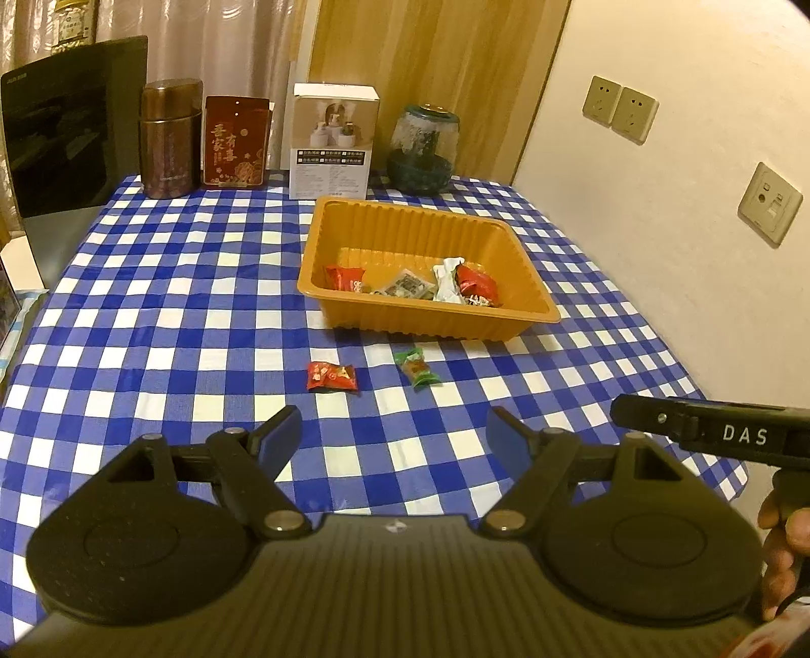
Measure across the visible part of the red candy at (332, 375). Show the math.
Real size ~ 4.3 cm
Opposite edges: (308, 375), (355, 376)
Apparent size = sqrt((355 - 308)**2 + (376 - 375)**2) = 47 px
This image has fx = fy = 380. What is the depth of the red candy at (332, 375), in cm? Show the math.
Distance from the camera = focal length * real size / apparent size = 380 * 4.3 / 47 = 34.8 cm
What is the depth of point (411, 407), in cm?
33.5
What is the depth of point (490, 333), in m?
0.405
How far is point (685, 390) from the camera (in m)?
0.416
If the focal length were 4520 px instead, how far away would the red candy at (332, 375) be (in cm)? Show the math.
Distance from the camera = focal length * real size / apparent size = 4520 * 4.3 / 47 = 413.5 cm
